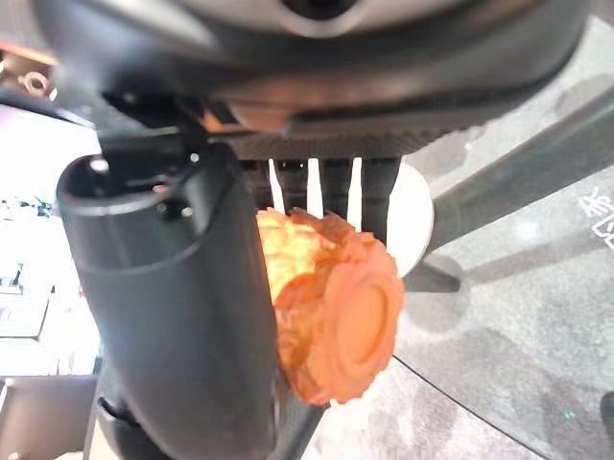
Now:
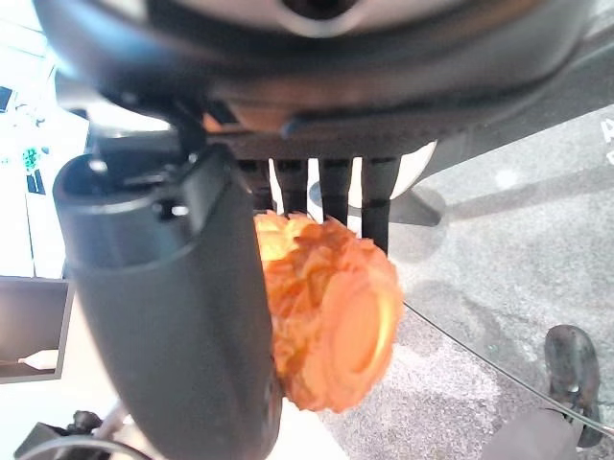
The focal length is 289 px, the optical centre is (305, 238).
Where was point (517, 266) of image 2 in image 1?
[551, 329]
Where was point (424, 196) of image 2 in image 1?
[439, 265]
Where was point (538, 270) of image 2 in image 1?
[573, 331]
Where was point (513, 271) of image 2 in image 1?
[548, 335]
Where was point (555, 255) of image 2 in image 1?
[587, 313]
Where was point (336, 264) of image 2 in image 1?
moved
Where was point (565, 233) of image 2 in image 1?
[591, 290]
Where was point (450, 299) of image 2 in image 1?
[488, 370]
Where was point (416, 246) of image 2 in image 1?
[442, 314]
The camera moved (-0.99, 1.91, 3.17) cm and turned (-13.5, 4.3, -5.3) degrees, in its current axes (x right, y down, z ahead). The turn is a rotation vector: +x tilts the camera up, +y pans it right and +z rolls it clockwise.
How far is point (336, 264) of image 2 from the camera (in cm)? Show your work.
In image 1: it moved, so can't triangulate
Depth ≈ 10.3 cm
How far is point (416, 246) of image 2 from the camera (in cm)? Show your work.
In image 1: (442, 314)
Lens distortion: small
With the camera's turn undone = (442, 314) rotated by (13.5, -4.3, 5.3) degrees = (408, 254)
Parallax in x = 408 - 416 = -8 px, too small to triangulate
Depth ≈ 70.8 cm
